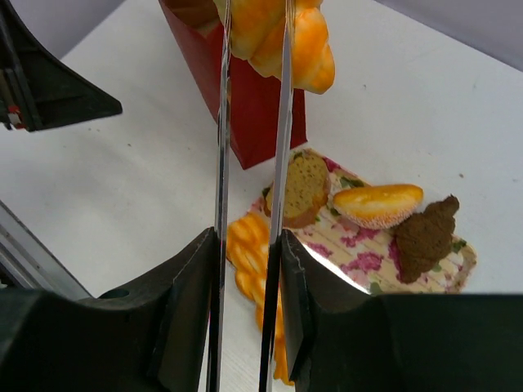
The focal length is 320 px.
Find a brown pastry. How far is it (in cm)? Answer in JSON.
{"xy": [423, 237], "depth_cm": 39.8}
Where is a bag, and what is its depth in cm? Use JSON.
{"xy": [200, 42], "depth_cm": 27.6}
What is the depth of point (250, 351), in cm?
42.9
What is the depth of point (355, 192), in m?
0.426
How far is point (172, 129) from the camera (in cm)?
54.6
